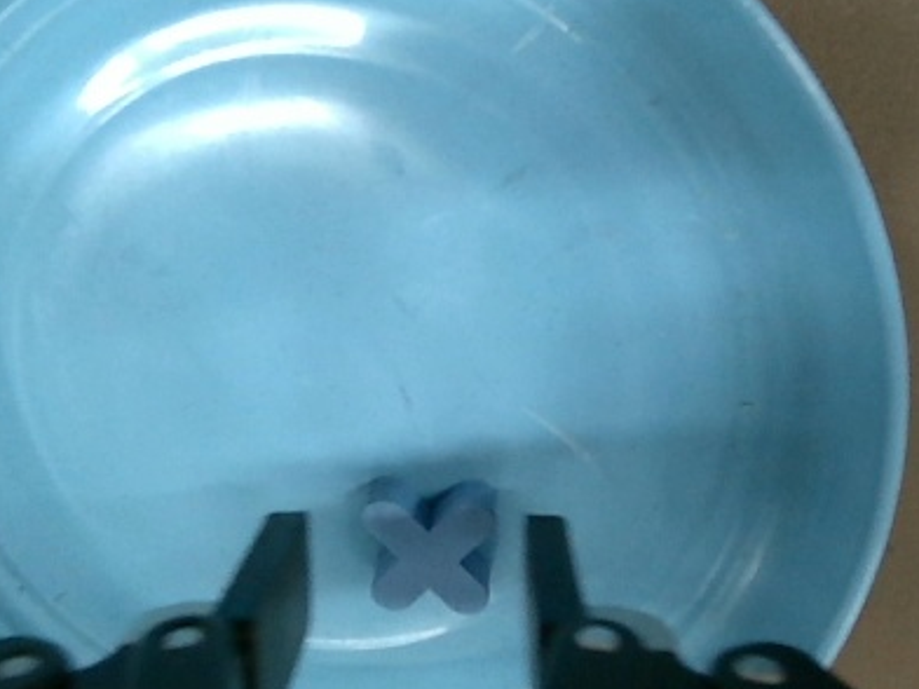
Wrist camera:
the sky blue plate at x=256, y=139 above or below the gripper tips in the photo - Above
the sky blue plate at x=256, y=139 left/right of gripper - Left
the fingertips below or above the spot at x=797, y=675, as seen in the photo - Above
